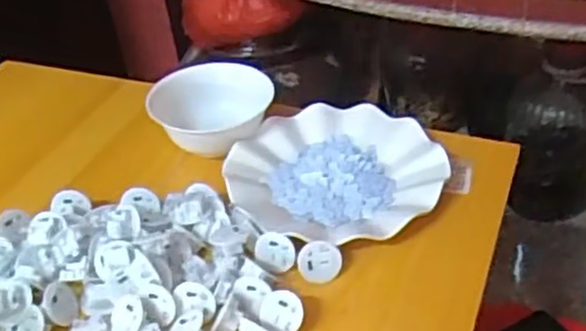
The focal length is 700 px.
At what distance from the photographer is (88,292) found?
526 mm

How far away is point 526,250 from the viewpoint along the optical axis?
1123 millimetres

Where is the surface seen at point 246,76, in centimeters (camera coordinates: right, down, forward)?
(-4.5, -8.7, 71.2)

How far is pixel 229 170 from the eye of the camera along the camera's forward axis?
619 millimetres

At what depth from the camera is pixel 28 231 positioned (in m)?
0.558

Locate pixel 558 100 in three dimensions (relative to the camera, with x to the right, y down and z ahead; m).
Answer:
(0.420, -0.102, 1.095)

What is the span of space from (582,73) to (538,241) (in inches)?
11.08

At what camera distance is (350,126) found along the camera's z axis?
2.193 ft

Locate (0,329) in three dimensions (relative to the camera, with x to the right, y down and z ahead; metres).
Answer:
(-0.208, 0.118, 0.508)

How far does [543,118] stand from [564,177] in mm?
120

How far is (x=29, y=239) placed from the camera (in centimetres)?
55.5

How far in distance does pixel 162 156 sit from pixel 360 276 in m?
0.250

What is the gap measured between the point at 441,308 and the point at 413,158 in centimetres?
15.3

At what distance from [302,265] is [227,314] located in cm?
7.2

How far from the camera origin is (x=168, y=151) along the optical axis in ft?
2.244

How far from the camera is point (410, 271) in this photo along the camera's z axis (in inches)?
22.05

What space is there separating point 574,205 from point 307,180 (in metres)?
0.726

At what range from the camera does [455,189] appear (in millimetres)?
614
